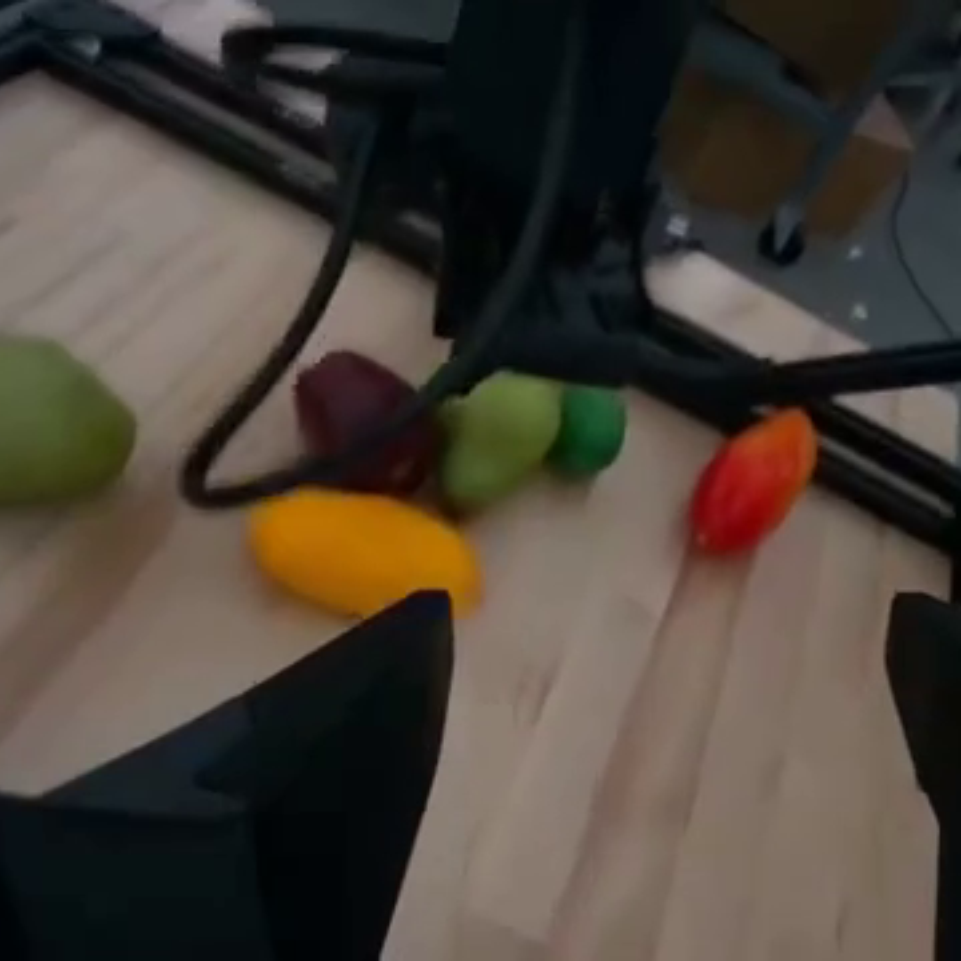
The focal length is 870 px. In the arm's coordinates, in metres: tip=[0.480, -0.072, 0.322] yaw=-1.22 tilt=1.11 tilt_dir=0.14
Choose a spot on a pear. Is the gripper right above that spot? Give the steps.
Pear: at (25, 441)
Going straight down, the gripper lands: below the image
Error right in the image ≈ -0.173 m
Error up in the image ≈ 0.200 m
Image right, in the arm's axes = (cos(yaw), sin(yaw)) = (cos(-1.22), sin(-1.22)) = (0.344, -0.939)
Image up, in the arm's axes = (-sin(yaw), cos(yaw)) = (0.939, 0.344)
Move = error right × image right + error up × image up = -0.173 × (0.344, -0.939) + 0.200 × (0.939, 0.344) = (0.128, 0.231) m
Target = tip + move = (0.480, -0.072) + (0.128, 0.231) = (0.608, 0.159) m
Length of the move = √(0.128² + 0.231²) = 0.264 m
Lined up (within 0.02 m)? 0.264 ≥ 0.02, so no
